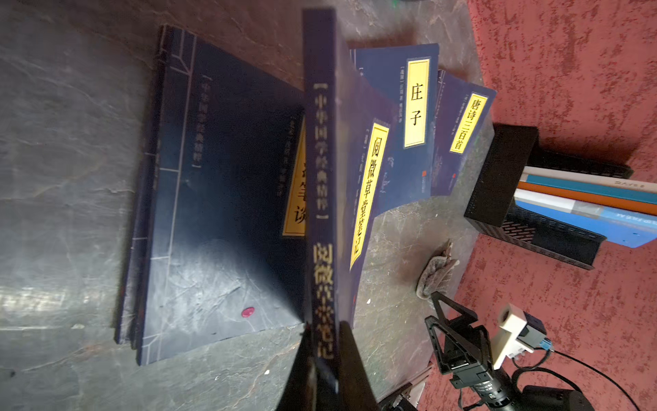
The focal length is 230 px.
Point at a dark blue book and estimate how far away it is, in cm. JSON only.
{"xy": [222, 276], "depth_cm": 16.5}
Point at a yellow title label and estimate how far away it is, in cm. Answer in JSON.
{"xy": [477, 100], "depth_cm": 39.2}
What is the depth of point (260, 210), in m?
0.172
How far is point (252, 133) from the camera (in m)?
0.155
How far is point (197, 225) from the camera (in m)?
0.145
